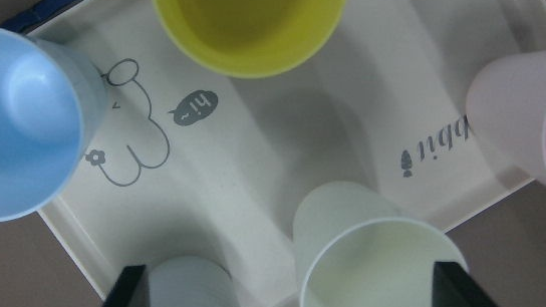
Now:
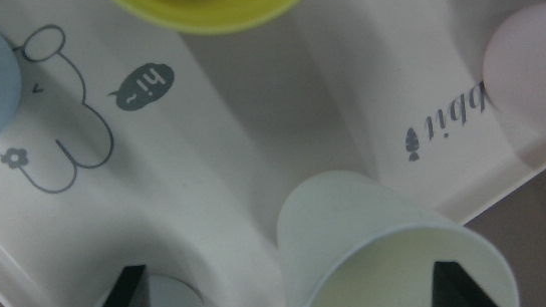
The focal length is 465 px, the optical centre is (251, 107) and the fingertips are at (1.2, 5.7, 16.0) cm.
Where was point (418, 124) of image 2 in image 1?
[411, 147]
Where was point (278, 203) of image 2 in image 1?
[294, 204]
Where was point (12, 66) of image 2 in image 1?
[101, 89]
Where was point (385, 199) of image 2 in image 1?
[375, 201]
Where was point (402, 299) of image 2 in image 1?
[387, 282]
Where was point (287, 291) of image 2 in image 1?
[298, 276]
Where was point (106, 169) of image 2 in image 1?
[163, 169]
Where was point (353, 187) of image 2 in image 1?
[351, 193]
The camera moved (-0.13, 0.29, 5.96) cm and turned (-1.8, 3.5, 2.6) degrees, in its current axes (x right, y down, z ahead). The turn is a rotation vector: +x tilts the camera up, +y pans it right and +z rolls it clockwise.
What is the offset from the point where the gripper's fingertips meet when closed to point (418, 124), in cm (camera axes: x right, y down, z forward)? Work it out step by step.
Match in image 1: (411, 147)
Lens distortion: small
Without the rotation = (411, 147) rotated by (1.8, -3.5, -2.6) degrees = (381, 125)
Shift in x = 381 − 418 = -37 px
Pixels from centre = 381 − 251 = 130 px
Depth = (focal length × move right − pixels from centre × move ahead) / shift = (465 × (-0.13) − 130 × 5.96) / (-37) = (-60.45 − 774.8) / (-37) = -835.25 / (-37) = 22.6 cm
Right of the camera = (x − centre x) × depth / focal length = (418 − 251) × 22.6 / 465 = 8.1 cm
Down from the camera = (y − centre y) × depth / focal length = (124 − 107) × 22.6 / 465 = 0.8 cm
From the fingertips = (right, down, depth) − fingertips = (8.1, 0.8, 22.6) − (1.2, 5.7, 16.0) = (6.9, -4.9, 6.6) cm
Between the fingers? no
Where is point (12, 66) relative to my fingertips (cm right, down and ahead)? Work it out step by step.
Match in image 1: (101, 89)
Lens distortion: small
Without the rotation = (101, 89) rotated by (1.8, -3.5, -2.6) degrees = (68, 81)
Shift in x = 68 − 12 = 56 px
Pixels from centre = 68 − 251 = -183 px
Depth = (focal length × move right − pixels from centre × move ahead) / shift = (465 × (-0.13) − (-183) × 5.96) / 56 = (-60.45 − (-1090.68)) / 56 = 1030.23 / 56 = 18.4 cm
Right of the camera = (x − centre x) × depth / focal length = (12 − 251) × 18.4 / 465 = -9.5 cm
Down from the camera = (y − centre y) × depth / focal length = (66 − 107) × 18.4 / 465 = -1.6 cm
From the fingertips = (right, down, depth) − fingertips = (-9.5, -1.6, 18.4) − (1.2, 5.7, 16.0) = (-10.7, -7.3, 2.4) cm
Between the fingers? no
